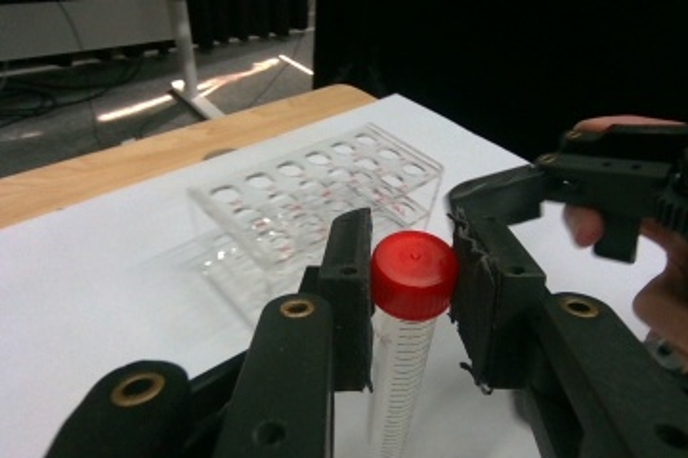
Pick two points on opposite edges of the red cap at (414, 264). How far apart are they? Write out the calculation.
Real size ~ 1.9 cm
Opposite edges: (414, 231), (414, 319)
Apparent size = 319 - 231 = 88 px
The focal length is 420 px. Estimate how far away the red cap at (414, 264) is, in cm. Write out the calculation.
Depth = focal length * real size / apparent size = 420 * 1.9 / 88 = 9.1 cm
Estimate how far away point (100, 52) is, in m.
1.784
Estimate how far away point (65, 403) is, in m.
0.215
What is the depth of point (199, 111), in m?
1.603
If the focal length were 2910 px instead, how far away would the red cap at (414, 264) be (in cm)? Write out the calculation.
Depth = focal length * real size / apparent size = 2910 * 1.9 / 88 = 62.8 cm
